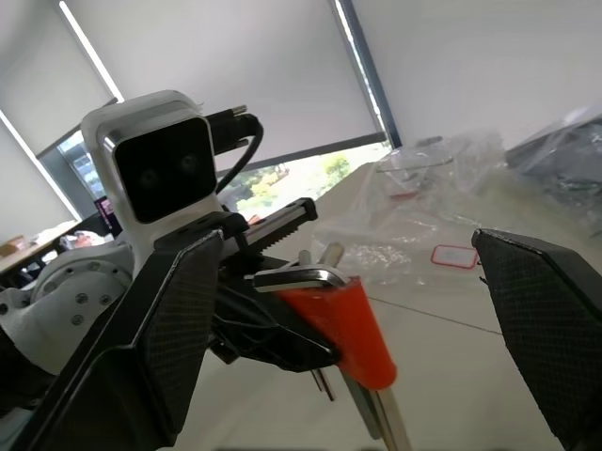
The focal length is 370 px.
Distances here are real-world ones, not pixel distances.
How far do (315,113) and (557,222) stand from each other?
2.323 ft

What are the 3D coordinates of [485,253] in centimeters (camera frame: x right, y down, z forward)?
(4.9, 0.8, 9.8)

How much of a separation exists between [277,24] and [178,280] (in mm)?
983

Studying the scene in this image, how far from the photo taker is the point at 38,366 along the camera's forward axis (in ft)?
0.64

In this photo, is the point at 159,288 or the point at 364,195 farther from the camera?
the point at 364,195

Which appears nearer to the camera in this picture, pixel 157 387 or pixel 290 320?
pixel 157 387

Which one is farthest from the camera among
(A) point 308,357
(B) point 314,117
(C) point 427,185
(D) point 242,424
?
(B) point 314,117

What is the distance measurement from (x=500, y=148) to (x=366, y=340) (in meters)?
0.55

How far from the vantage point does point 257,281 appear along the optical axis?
12.2 centimetres

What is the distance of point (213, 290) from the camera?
0.09 meters

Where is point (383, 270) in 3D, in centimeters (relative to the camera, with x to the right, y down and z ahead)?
(10.7, 5.7, 46.6)

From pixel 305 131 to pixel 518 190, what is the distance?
67.0cm

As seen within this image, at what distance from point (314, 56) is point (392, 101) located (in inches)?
8.68

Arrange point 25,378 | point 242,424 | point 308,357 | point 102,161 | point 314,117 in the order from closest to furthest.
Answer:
point 308,357, point 102,161, point 25,378, point 242,424, point 314,117

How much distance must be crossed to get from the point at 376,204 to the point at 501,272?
0.54 meters

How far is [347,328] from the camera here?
3.86 inches

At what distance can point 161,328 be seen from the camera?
6.6 centimetres

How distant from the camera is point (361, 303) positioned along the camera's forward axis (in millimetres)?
98

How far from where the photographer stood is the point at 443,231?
47.6cm

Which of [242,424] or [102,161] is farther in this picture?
[242,424]

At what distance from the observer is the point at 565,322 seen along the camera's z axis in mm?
67

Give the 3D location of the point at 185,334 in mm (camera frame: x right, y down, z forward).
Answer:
(-23, 22, 75)

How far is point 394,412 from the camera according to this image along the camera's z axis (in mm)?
113
